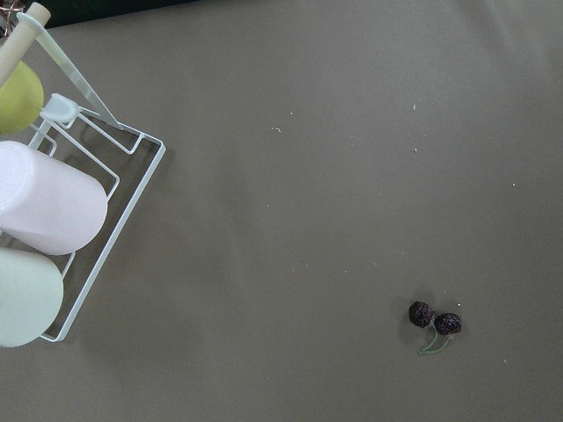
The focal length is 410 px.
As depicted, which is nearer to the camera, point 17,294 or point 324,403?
point 17,294

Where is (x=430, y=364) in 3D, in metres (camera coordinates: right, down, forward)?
(0.150, 0.153, 0.413)

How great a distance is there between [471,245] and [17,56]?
450 millimetres

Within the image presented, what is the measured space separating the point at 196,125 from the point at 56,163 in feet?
0.60

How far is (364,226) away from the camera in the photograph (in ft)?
1.47

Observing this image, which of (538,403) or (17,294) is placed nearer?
(17,294)

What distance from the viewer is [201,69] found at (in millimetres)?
488

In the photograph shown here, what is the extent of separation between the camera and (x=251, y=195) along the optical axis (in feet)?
1.48

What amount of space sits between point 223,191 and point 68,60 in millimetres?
189

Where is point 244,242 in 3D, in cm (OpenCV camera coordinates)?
(-4.0, 3.1, 43.7)

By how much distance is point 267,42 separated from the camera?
1.645 feet

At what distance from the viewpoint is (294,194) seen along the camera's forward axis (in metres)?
0.45

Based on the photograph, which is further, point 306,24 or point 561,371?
point 306,24

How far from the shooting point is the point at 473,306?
430 mm

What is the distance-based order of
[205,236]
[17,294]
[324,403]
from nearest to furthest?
[17,294], [324,403], [205,236]

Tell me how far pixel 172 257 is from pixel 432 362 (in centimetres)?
28.7

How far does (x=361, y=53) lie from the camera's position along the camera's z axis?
19.79 inches

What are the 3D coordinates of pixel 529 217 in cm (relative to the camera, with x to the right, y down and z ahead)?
(27.6, 0.5, 45.7)

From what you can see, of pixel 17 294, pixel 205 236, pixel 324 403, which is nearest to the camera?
pixel 17 294

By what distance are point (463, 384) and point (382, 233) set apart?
0.17 meters

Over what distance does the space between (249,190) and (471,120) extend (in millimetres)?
276

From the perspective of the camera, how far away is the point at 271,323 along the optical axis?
16.42 inches

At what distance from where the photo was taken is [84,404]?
39.2 cm
